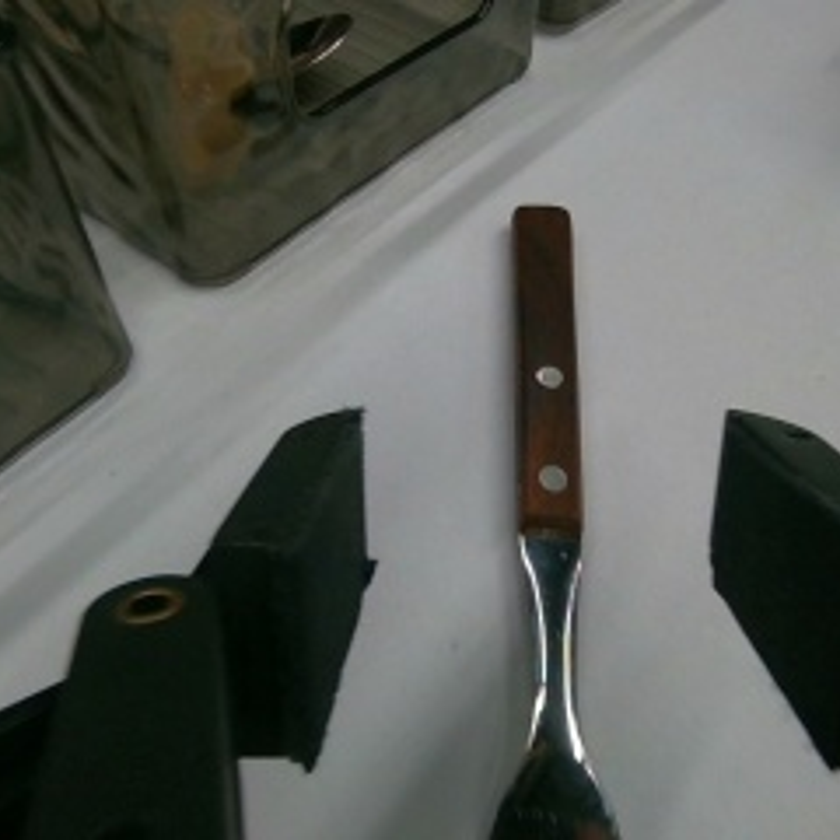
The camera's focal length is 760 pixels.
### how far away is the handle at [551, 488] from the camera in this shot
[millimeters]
154 mm from the camera.

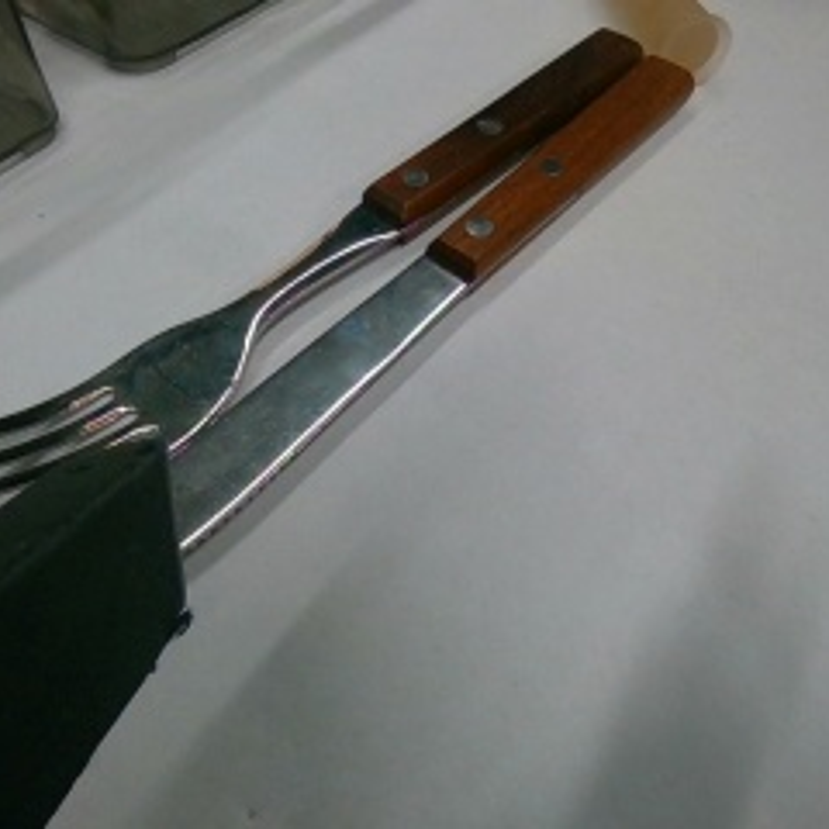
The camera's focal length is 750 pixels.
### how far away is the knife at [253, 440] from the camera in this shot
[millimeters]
130 mm from the camera.

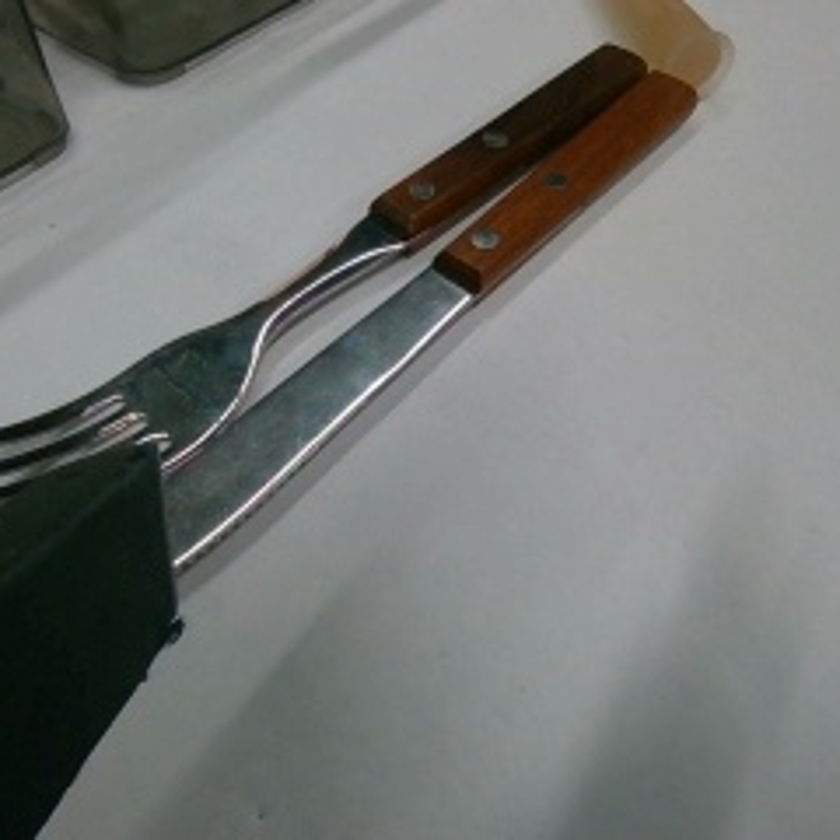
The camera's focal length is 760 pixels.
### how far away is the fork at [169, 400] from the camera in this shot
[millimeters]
138 mm from the camera.

